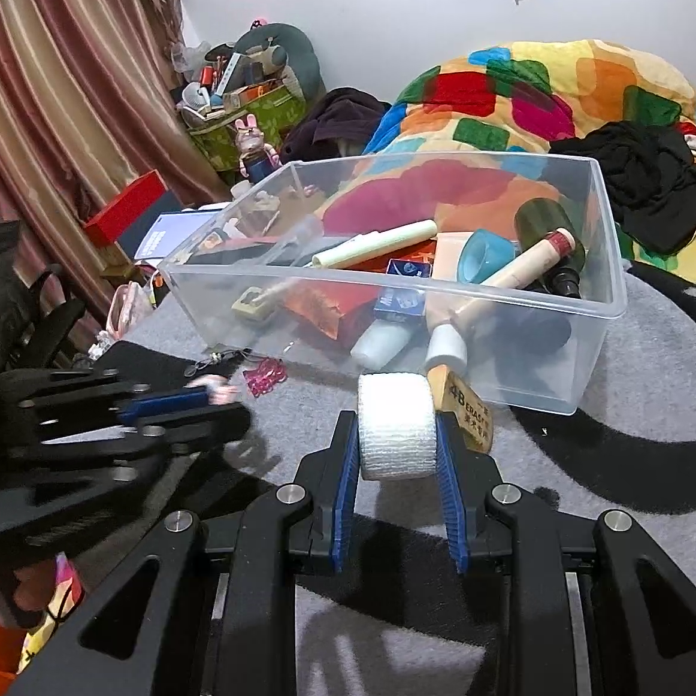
Q1. longest dimension the white tape roll at pixel <395, 404>
Answer in a sentence.
A1. At full length, the white tape roll at pixel <395, 404> measures close to 35 mm.

Q2. I'm curious how wide the white tape roll at pixel <395, 404> is. Answer in a sentence.
A2. The white tape roll at pixel <395, 404> is approximately 24 mm in width.

Q3. the depth at the colourful quilt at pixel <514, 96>? Answer in a sentence.
A3. The colourful quilt appears at a camera distance of 612 mm.

Q4. Estimate the distance from the camera to the white tape roll at pixel <395, 404>. Answer in a sentence.
A4. The range from the camera to the white tape roll at pixel <395, 404> is 115 mm.

